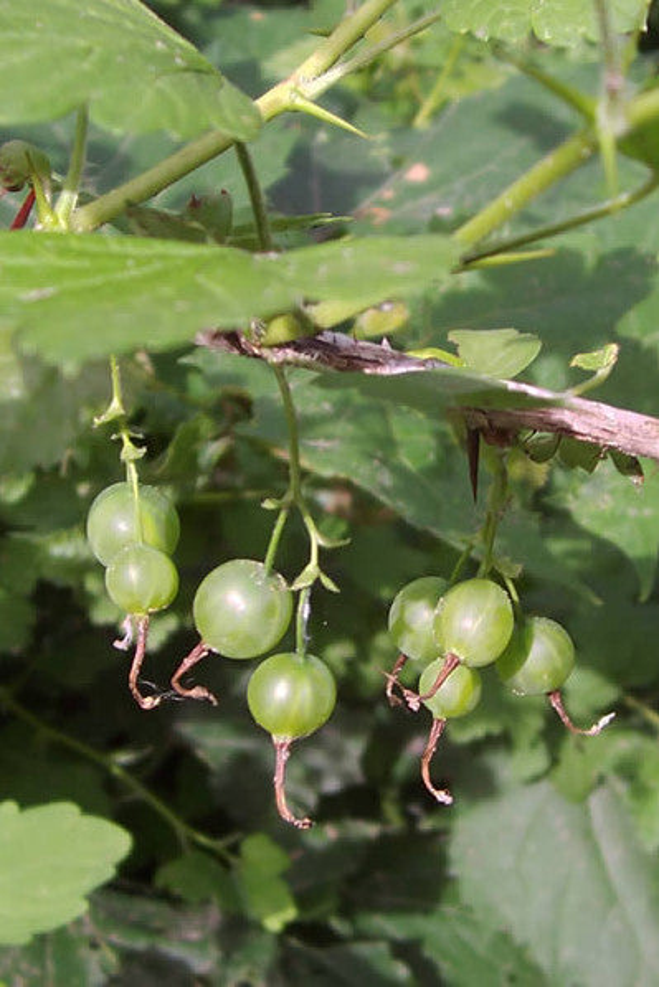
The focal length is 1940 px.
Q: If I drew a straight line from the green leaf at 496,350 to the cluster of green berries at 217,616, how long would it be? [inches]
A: 1.7 in
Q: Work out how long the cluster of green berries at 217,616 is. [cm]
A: 4.4 cm
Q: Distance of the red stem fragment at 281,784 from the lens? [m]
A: 0.217 m
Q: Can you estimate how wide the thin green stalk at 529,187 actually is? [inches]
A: 0.1 in
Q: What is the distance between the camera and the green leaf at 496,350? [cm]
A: 22.3 cm
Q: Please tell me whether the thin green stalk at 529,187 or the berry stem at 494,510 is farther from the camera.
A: the berry stem
